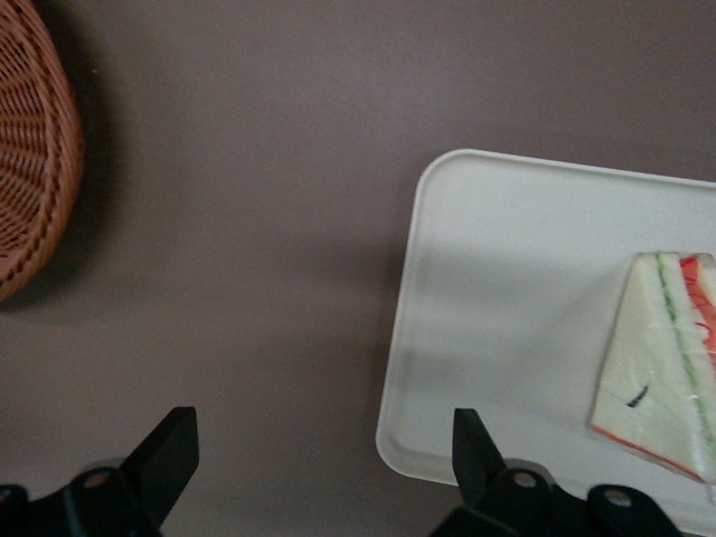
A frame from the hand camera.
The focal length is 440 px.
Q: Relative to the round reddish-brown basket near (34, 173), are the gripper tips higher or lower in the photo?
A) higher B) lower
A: B
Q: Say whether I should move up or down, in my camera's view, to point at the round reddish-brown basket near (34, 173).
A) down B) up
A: B
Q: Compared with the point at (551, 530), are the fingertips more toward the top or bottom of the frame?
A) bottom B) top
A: B
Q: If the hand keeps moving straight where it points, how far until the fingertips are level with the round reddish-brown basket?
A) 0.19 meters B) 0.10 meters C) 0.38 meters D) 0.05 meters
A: A
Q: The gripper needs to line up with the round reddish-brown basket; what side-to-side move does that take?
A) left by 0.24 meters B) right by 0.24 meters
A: A
